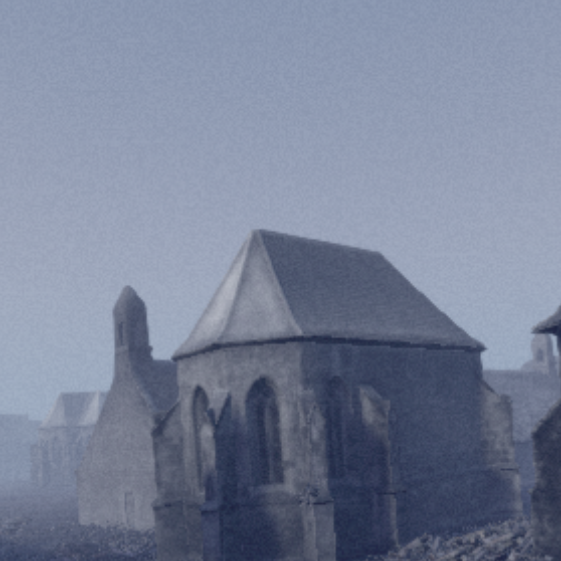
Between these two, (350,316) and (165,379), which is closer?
(350,316)

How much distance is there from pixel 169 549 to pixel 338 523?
615 centimetres

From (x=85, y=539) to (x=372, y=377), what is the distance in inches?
701

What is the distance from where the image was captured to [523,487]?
39611 millimetres

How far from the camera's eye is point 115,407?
1400 inches

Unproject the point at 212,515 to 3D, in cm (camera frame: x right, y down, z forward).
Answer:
(-214, 738, 1916)

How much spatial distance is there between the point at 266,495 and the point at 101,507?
19.6m

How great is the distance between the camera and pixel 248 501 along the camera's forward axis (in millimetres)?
20154

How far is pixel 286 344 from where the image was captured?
69.9 ft

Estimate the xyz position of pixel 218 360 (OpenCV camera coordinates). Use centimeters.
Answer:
(-204, 284, 2152)

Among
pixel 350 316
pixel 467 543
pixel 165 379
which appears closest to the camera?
pixel 467 543

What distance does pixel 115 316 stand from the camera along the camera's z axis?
3646cm

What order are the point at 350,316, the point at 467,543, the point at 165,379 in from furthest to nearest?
the point at 165,379
the point at 350,316
the point at 467,543

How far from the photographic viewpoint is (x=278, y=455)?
20.9 metres

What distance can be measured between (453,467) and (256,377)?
956 cm

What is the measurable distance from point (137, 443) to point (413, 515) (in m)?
16.2

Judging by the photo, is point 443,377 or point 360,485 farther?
point 443,377

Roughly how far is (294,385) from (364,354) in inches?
133

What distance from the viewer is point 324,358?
21.8 m

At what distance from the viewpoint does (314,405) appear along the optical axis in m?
19.8

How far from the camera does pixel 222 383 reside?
69.8 ft

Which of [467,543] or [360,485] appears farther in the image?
[360,485]

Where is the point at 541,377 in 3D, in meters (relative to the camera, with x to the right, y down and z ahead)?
(24.76, 9.30, 58.60)
